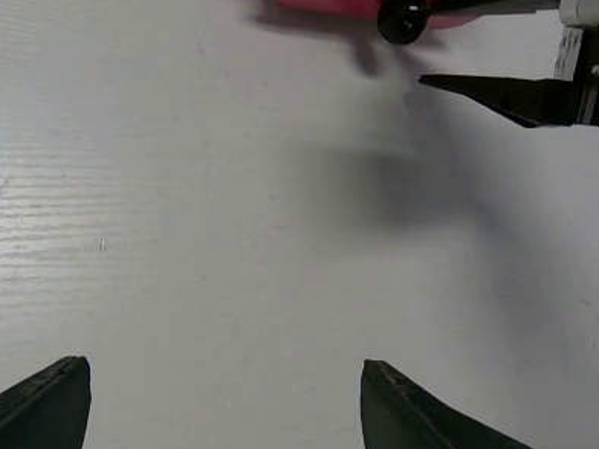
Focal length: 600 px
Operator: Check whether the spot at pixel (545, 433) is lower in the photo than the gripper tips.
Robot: Yes
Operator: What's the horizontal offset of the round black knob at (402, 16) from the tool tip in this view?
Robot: 9.6 cm to the right
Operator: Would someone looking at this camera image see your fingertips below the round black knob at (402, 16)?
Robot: Yes
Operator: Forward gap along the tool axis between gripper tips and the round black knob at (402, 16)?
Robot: Around 27.0 cm
